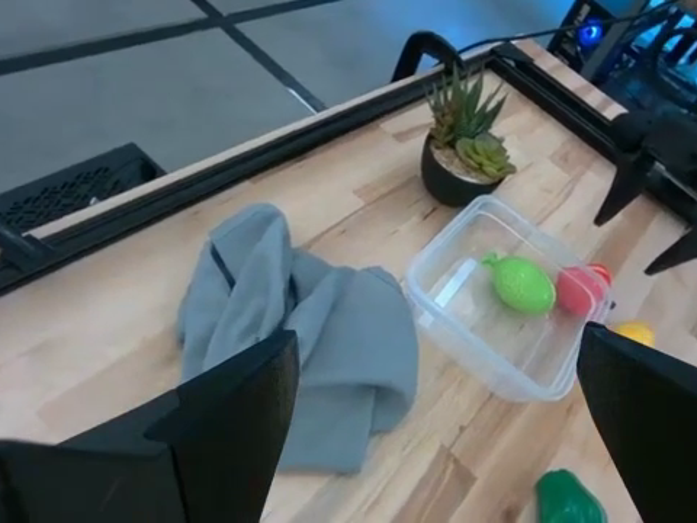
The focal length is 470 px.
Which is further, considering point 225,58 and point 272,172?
point 225,58

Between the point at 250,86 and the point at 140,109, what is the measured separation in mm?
441

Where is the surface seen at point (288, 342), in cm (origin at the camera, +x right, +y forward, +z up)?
(-1.3, 10.1, -1.7)

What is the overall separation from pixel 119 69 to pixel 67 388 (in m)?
1.78

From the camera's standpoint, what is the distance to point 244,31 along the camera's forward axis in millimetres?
2158

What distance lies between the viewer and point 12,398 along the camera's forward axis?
33.9cm

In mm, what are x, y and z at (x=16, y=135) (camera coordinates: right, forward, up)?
(-1004, 1523, 382)

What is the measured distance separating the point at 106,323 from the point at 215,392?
0.35m

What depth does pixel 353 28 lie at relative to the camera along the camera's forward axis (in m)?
2.42

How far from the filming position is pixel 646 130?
0.42 metres

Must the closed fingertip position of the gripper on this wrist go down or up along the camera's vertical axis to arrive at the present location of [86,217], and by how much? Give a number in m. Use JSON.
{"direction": "up", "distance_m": 0.058}

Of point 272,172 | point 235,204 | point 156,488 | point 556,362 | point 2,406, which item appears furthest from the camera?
point 272,172

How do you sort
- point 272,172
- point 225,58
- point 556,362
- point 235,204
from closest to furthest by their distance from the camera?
point 556,362 → point 235,204 → point 272,172 → point 225,58

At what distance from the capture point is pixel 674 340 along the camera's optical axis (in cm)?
52.5

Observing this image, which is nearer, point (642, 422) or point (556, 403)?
point (642, 422)

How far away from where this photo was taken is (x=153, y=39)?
6.420 ft

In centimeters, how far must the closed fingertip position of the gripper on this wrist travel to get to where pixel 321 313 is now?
26.0

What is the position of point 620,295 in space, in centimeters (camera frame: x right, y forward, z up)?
(33.4, 54.6, -4.2)

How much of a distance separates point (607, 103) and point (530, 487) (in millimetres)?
733

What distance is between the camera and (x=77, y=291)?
0.39 meters

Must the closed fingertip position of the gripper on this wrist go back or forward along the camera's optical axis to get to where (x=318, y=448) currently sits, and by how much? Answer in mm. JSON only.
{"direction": "forward", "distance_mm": 239}

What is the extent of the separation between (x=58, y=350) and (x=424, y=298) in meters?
0.28

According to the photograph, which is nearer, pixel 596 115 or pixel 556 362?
pixel 556 362

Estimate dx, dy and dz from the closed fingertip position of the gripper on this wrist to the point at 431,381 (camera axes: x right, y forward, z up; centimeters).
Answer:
(5.6, 31.3, -8.8)

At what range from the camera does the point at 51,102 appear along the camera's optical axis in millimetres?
1636

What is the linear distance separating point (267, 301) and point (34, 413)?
0.564 feet

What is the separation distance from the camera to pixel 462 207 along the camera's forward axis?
54.7 cm
